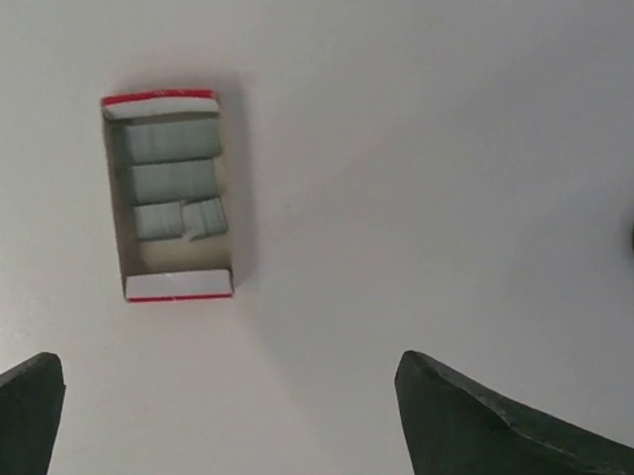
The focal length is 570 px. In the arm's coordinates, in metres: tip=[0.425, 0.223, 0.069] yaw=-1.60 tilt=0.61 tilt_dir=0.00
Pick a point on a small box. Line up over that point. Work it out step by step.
Small box: at (162, 123)
Going straight down, the gripper lands at: (232, 302)
Offset right in the picture: about -0.023 m
Offset up in the picture: about 0.061 m
Picture right, in the arm's axes = (cos(yaw), sin(yaw)) = (cos(-1.60), sin(-1.60)) = (-0.029, -1.000)
Picture up, in the arm's axes = (-sin(yaw), cos(yaw)) = (1.000, -0.029)
Move = offset right * picture right + offset up * picture up = -0.023 * (-0.029, -1.000) + 0.061 * (1.000, -0.029) = (0.062, 0.021) m
New position = tip + move = (0.425, 0.223) + (0.062, 0.021) = (0.487, 0.244) m
Distance to move = sqrt(0.062^2 + 0.021^2) = 0.065 m
Lined up already (within 0.02 m)? 0.065 >= 0.02, so no
